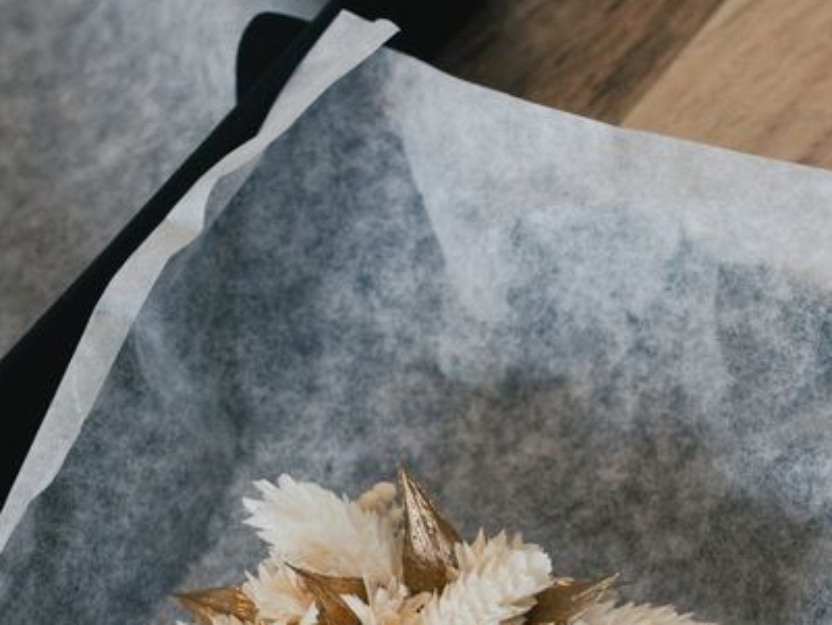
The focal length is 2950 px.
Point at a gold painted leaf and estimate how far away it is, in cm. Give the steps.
Position in the image: (424, 538)
Edges: (405, 470), (432, 590)
Span in the image = sqrt((432 - 405)^2 + (590 - 470)^2) = 123 px
Real span ≈ 3.2 cm
Depth = focal length * real span / span in the image = 2950 * 3.2 / 123 = 76.7 cm
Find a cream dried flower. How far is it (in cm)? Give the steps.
Position in the image: (322, 530)
Edges: (243, 499), (395, 563)
Span in the image = sqrt((395 - 243)^2 + (563 - 499)^2) = 165 px
Real span ≈ 4.2 cm
Depth = focal length * real span / span in the image = 2950 * 4.2 / 165 = 75.1 cm
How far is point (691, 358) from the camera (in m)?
0.86
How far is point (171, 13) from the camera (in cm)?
98.0
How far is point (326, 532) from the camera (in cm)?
75.4
